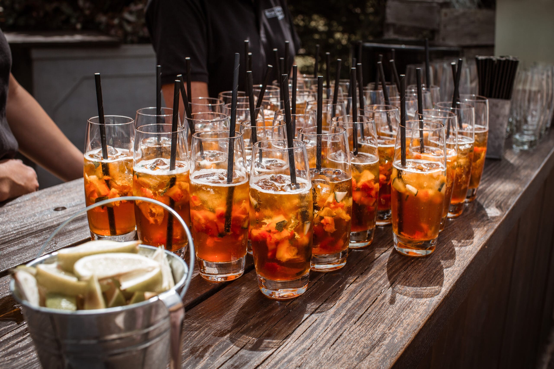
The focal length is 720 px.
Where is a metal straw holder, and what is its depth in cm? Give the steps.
Location: (497, 127)
Edge pixels: (493, 158), (500, 98)
Span in pixels = sqrt((500 - 493)**2 + (158 - 98)**2) = 60 px
Actual span ~ 10.7 cm
Distance from the camera = focal length * actual span / span in pixels = 720 * 10.7 / 60 = 128.4 cm
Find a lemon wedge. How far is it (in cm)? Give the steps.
Location: (93, 250)
Edge pixels: (57, 259), (139, 242)
Span in pixels = sqrt((139 - 57)**2 + (259 - 242)**2) = 84 px
Actual span ~ 6.8 cm
Distance from the camera = focal length * actual span / span in pixels = 720 * 6.8 / 84 = 58.3 cm
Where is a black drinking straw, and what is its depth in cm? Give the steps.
Location: (231, 143)
Edge pixels: (226, 231), (236, 53)
Span in pixels = sqrt((236 - 226)**2 + (231 - 53)**2) = 178 px
Actual span ~ 18.2 cm
Distance from the camera = focal length * actual span / span in pixels = 720 * 18.2 / 178 = 73.6 cm
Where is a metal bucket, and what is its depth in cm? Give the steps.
Location: (113, 324)
Edge pixels: (35, 345), (189, 282)
Span in pixels = sqrt((189 - 35)**2 + (345 - 282)**2) = 166 px
Actual span ~ 12.6 cm
Distance from the camera = focal length * actual span / span in pixels = 720 * 12.6 / 166 = 54.7 cm
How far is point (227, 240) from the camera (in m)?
0.75
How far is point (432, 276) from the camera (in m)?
0.79
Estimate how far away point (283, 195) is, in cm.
70.4
